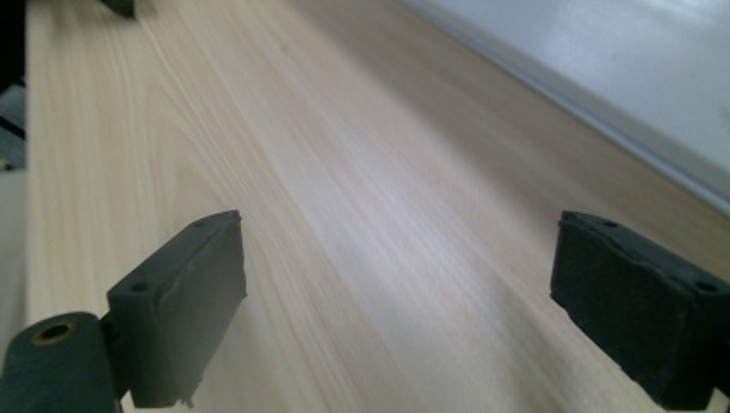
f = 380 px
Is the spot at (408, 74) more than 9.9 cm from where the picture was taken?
Yes
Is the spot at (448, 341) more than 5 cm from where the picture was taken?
Yes
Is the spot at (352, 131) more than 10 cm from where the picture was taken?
Yes
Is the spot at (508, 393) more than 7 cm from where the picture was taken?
Yes
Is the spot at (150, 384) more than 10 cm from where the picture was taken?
No
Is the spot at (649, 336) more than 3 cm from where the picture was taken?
Yes
